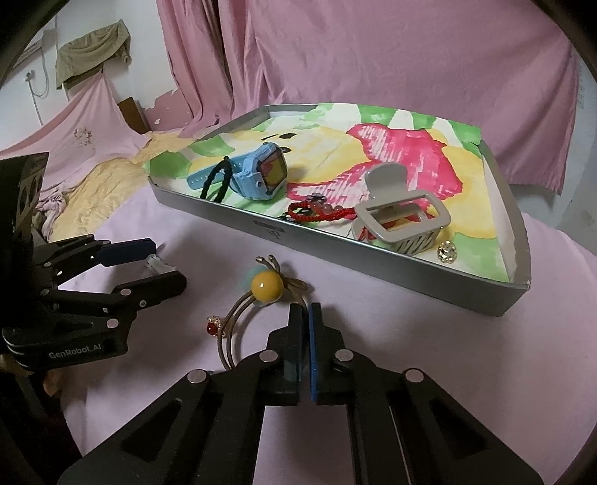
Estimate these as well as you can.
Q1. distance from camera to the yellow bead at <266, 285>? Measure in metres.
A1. 0.120 m

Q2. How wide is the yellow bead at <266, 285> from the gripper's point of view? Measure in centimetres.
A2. 1.7 cm

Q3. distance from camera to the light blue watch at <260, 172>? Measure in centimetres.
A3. 17.2 cm

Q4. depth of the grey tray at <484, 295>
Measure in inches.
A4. 3.7 in

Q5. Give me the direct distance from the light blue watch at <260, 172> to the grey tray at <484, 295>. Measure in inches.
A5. 6.9 in

